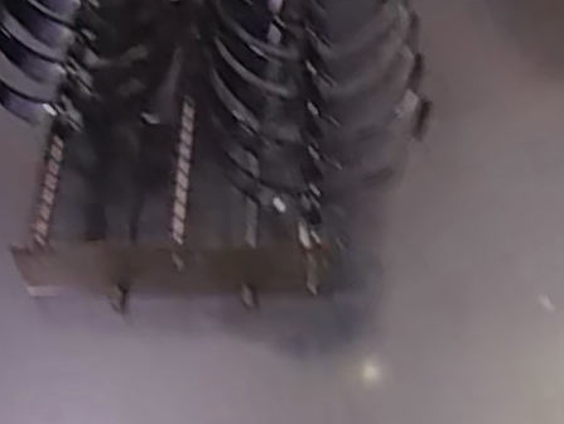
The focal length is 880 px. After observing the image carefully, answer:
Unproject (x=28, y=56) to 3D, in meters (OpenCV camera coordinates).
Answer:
(-0.179, -0.110, 0.615)

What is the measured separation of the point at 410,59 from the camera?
59.8cm

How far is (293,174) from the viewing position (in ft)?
1.907

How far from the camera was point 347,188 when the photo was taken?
0.577 m

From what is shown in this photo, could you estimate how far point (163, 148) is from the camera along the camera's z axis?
2.191 feet

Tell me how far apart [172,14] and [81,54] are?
0.089 metres

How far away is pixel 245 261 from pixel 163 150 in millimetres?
148

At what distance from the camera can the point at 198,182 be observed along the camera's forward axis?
0.665m

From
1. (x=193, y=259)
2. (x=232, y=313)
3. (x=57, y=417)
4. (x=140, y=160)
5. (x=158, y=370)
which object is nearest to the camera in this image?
(x=193, y=259)

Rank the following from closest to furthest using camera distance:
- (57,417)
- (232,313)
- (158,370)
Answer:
(232,313), (158,370), (57,417)

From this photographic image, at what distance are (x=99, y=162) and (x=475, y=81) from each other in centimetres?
70.2

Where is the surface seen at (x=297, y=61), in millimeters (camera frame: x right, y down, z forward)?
(11, -105, 609)

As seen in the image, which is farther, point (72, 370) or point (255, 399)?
point (72, 370)

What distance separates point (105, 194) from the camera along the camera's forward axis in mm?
712

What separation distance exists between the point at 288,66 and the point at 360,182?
10.1 centimetres

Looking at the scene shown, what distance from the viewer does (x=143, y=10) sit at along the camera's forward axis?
68.8 cm

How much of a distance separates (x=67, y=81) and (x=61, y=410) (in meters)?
0.816

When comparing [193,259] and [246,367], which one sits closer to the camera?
[193,259]

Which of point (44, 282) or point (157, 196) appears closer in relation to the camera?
point (44, 282)

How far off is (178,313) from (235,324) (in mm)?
71

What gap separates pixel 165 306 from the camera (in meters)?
1.084

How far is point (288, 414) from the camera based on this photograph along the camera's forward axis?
1101 mm

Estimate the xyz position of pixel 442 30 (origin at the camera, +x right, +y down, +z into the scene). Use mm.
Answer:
(208, -235, 1140)
